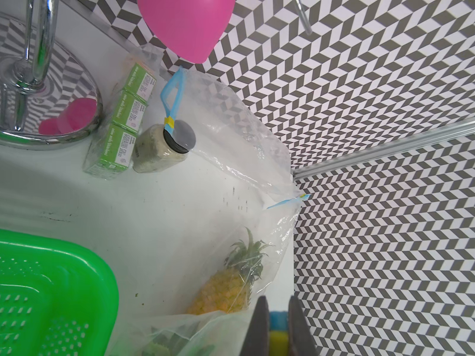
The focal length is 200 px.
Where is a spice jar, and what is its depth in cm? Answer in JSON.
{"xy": [161, 151], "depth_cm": 29.0}
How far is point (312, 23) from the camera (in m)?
0.342
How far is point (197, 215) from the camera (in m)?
0.425
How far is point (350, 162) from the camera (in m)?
0.722
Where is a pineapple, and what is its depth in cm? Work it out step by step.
Pixel: (224, 293)
Endpoints: (218, 271), (250, 293)
Apparent size = sqrt((250 - 218)^2 + (293 - 271)^2) = 39 px
Actual size: about 7.1 cm
Distance from the camera = focal length * actual size / apparent size = 200 * 7.1 / 39 = 36.4 cm
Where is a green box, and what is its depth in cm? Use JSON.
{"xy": [109, 153], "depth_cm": 25.6}
